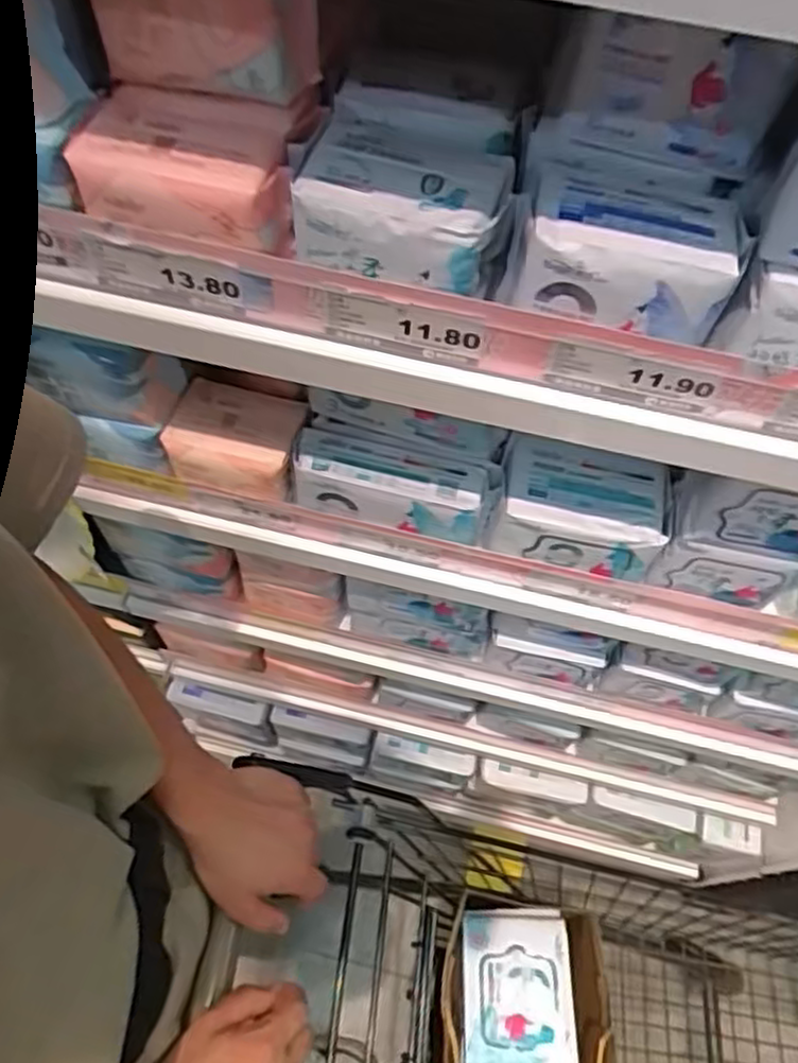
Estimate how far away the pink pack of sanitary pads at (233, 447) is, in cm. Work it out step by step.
Endpoints: (162, 429), (289, 460)
True size ~ 10.7 cm
Size in the image = sqrt((289 - 162)**2 + (460 - 429)**2) = 131 px
Focal length ~ 730 px
Distance = focal length * true size / size in the image = 730 * 10.7 / 131 = 59.6 cm
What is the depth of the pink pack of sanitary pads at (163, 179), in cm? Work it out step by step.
Endpoints: (64, 151), (291, 192)
True size ~ 12.2 cm
Size in the image = sqrt((291 - 64)**2 + (192 - 151)**2) = 231 px
Distance = focal length * true size / size in the image = 730 * 12.2 / 231 = 38.6 cm
